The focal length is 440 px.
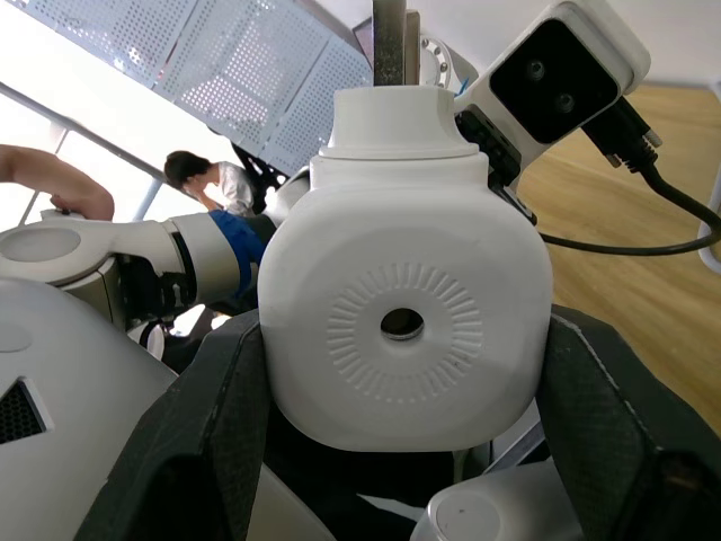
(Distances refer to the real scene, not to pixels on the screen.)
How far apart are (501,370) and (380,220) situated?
0.126 ft

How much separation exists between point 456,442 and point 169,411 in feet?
0.188

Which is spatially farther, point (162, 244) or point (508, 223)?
point (162, 244)

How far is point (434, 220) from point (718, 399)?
302 mm

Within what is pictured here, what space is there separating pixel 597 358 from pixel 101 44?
1460mm

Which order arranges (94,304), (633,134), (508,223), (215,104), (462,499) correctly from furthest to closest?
(215,104) > (462,499) > (94,304) > (633,134) > (508,223)

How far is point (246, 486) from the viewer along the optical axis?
75 millimetres

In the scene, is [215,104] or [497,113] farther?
[215,104]

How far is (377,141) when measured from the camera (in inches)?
3.28

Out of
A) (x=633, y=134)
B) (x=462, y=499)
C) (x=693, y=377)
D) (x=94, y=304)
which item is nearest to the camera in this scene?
(x=633, y=134)

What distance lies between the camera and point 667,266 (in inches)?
13.45

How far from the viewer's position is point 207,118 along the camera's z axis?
1.304m

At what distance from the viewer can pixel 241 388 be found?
0.074 m

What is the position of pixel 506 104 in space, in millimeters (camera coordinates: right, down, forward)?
(66, -76, 198)

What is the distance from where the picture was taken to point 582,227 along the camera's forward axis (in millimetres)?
436

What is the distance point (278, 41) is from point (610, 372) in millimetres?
1390

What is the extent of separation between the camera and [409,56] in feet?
0.293

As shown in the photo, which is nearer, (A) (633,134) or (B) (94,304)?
(A) (633,134)

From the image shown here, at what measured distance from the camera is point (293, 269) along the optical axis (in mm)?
81

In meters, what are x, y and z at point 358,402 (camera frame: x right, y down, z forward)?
(0.000, 0.027, 0.090)

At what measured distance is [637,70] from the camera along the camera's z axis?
0.553ft

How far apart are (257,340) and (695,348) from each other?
0.330 metres

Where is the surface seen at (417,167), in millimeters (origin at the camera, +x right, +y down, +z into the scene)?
(10, -19, 81)
